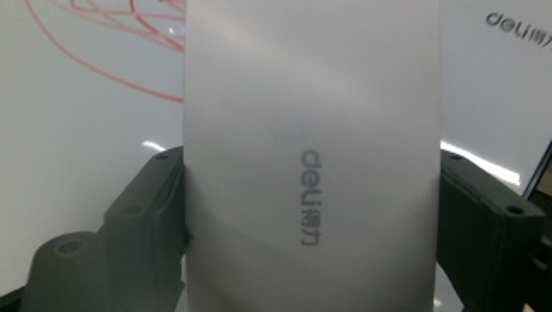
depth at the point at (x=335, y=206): 3.3 in
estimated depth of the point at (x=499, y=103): 6.1 in
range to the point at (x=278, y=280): 3.4 in
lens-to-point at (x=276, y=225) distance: 3.3 in
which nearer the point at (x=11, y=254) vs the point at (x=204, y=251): the point at (x=204, y=251)
